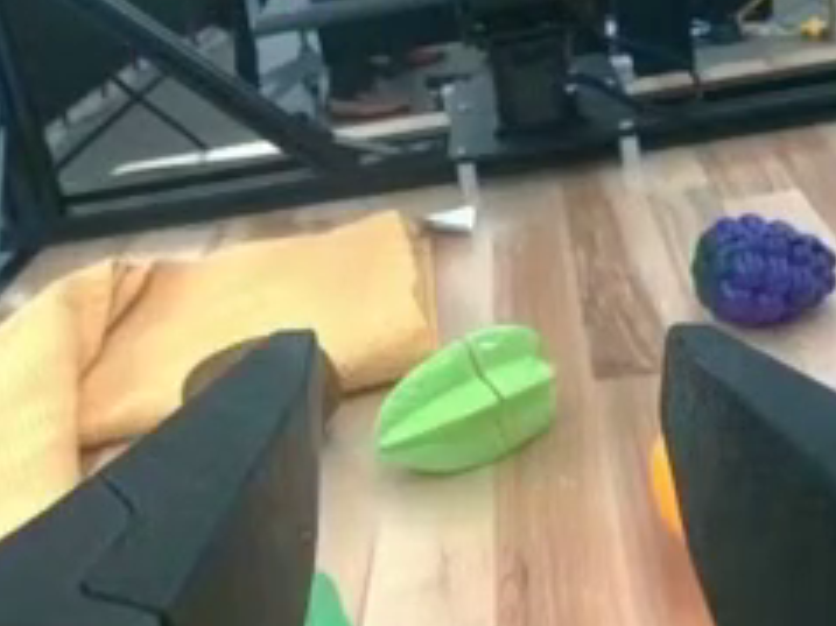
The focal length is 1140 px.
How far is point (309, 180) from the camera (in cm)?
78.4
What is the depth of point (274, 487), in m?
0.082
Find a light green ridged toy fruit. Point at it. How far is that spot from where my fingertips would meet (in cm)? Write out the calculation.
Where the fingertips would meet: pixel (496, 369), depth ≈ 10.9 cm
Light green ridged toy fruit: pixel (470, 400), depth ≈ 43.4 cm
Forward = object depth - fingertip depth = 43.4 - 10.9 = 32.5 cm
Right of the fingertips ≈ 2.2 cm
Down from the fingertips ≈ 6.7 cm
Total distance = √(forward² + right² + down²) = √(32.5² + 2.2² + 6.7²) = 33.3 cm
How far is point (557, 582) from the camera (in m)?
0.372
